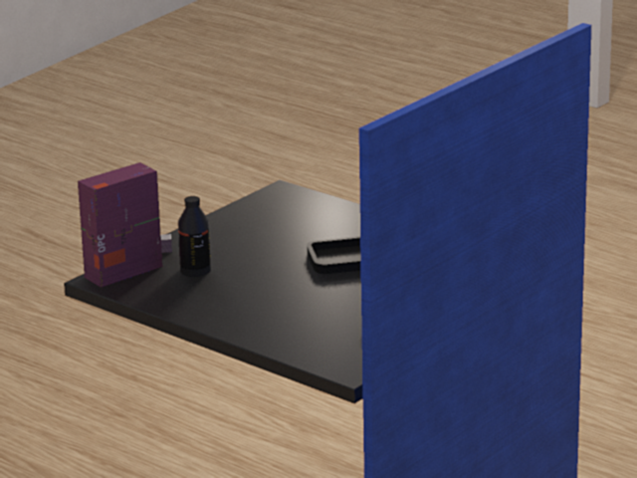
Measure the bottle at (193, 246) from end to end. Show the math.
True span ≈ 15.8 cm
Endpoints: (192, 196), (195, 276)
Span in pixels = √((195 - 192)² + (276 - 196)²) = 80 px
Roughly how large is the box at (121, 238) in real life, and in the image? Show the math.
True span ≈ 21.3 cm
Endpoints: (116, 169), (124, 278)
Span in pixels = √((124 - 116)² + (278 - 169)²) = 109 px
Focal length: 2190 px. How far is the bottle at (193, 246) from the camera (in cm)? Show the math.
Depth = focal length × true span / span in pixels = 2190 × 15.8 / 80 = 432.5 cm
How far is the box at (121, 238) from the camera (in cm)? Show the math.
Depth = focal length × true span / span in pixels = 2190 × 21.3 / 109 = 428.0 cm
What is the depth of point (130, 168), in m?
4.207
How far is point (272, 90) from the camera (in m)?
7.440
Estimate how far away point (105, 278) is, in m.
4.198
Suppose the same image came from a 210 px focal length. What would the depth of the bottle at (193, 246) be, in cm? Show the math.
Depth = focal length × true span / span in pixels = 210 × 15.8 / 80 = 41.5 cm
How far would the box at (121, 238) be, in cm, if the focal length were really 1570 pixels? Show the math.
Depth = focal length × true span / span in pixels = 1570 × 21.3 / 109 = 306.8 cm
